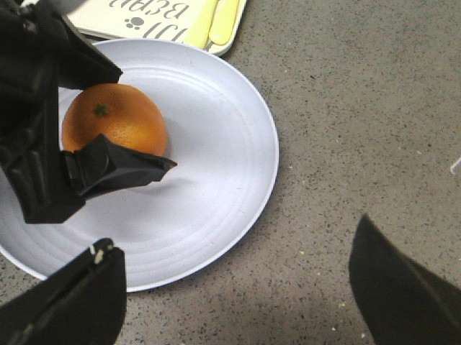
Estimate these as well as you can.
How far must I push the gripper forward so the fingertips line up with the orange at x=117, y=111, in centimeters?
14.5 centimeters

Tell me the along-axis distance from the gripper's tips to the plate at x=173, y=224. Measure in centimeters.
14.1 centimeters

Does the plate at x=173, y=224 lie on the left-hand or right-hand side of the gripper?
Left

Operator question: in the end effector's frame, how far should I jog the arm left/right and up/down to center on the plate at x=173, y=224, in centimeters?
Left 4.6 centimeters, down 6.8 centimeters

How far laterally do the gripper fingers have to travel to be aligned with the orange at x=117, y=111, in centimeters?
Left 8.0 centimeters

